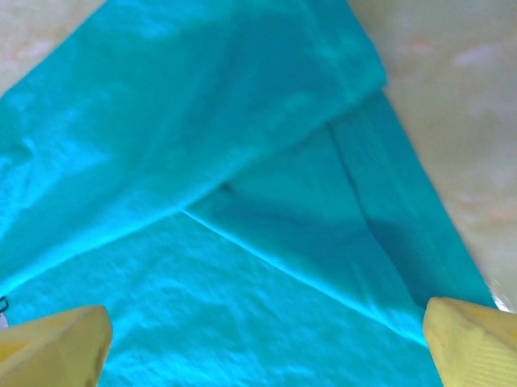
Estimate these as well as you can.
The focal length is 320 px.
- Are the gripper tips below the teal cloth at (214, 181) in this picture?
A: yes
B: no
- A
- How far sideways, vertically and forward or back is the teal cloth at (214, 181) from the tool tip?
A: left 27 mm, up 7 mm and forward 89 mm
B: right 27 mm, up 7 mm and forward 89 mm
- A
